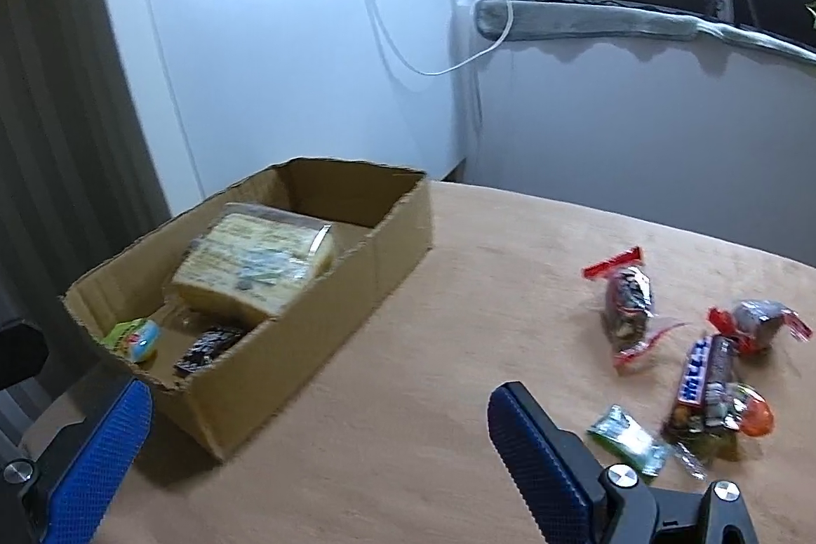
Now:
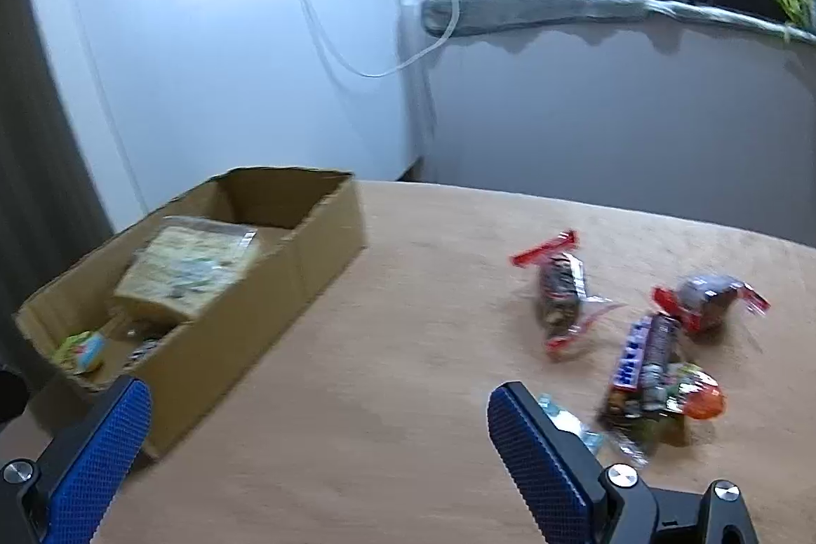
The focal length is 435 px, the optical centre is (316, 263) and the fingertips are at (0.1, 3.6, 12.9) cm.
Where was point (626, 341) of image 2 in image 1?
[688, 359]
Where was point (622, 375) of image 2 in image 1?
[686, 391]
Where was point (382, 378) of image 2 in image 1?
[461, 385]
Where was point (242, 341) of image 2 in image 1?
[317, 340]
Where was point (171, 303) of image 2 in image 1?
[239, 295]
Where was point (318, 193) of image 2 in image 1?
[397, 191]
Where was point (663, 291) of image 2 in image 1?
[718, 312]
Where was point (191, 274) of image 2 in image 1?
[262, 266]
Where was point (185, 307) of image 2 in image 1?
[256, 299]
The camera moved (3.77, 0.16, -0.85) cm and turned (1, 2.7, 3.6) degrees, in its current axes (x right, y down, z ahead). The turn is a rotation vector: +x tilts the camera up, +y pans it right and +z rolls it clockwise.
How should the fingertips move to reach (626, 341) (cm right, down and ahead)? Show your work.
In image 1: (688, 359)
Lens distortion: too large to triangulate
Depth: about 19.6 cm
Right of the camera: about 17.5 cm
Down from the camera: about 4.4 cm
From the fingertips = (right, down, depth) - fingertips = (17.5, 4.4, 19.6) - (0.1, 3.6, 12.9) = (17.4, 0.8, 6.7) cm
Between the fingers? no
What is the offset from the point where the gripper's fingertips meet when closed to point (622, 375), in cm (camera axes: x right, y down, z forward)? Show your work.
In image 1: (686, 391)
Lens distortion: too large to triangulate
Depth: about 18.0 cm
Right of the camera: about 16.0 cm
Down from the camera: about 5.9 cm
From the fingertips = (right, down, depth) - fingertips = (16.0, 5.9, 18.0) - (0.1, 3.6, 12.9) = (15.9, 2.3, 5.1) cm
Between the fingers? no
